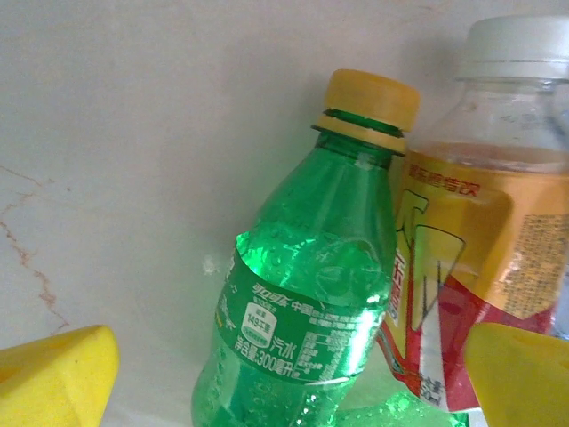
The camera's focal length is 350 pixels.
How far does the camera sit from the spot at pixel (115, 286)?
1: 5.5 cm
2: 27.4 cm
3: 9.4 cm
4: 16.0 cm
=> 4
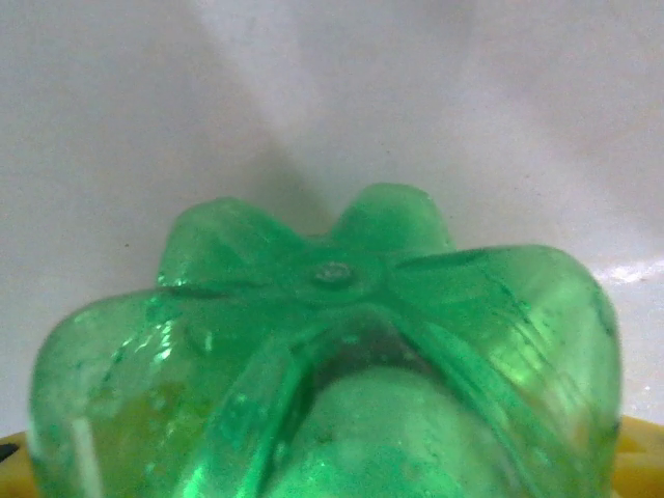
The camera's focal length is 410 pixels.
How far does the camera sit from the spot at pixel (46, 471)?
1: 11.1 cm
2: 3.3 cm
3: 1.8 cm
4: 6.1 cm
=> 4
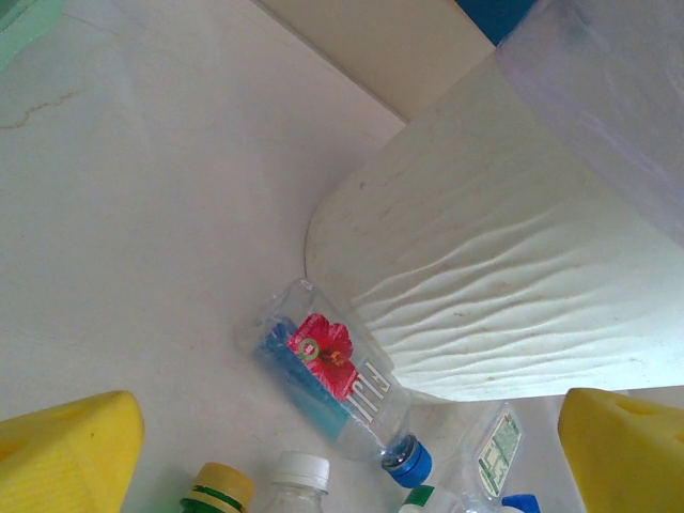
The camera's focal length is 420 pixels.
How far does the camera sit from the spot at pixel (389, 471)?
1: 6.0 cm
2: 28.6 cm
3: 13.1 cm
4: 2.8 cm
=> 2
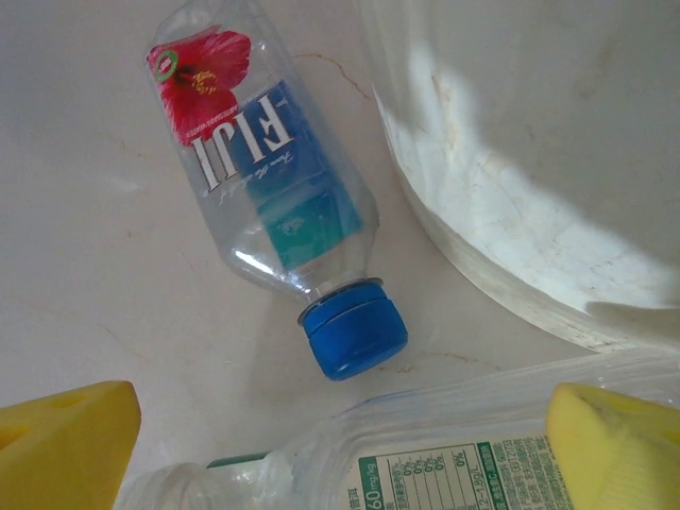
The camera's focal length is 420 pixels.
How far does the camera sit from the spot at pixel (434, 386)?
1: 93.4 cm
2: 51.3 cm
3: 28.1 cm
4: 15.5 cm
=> 4
